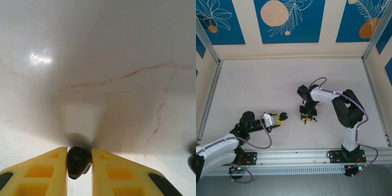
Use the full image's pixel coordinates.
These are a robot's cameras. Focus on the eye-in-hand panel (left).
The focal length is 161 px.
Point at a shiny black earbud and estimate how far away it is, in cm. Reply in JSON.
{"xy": [78, 160], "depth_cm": 8.4}
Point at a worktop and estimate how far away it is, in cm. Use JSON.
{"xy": [70, 61], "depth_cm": 5.7}
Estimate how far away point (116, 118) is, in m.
0.073
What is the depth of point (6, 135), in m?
0.102
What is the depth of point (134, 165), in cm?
6.9
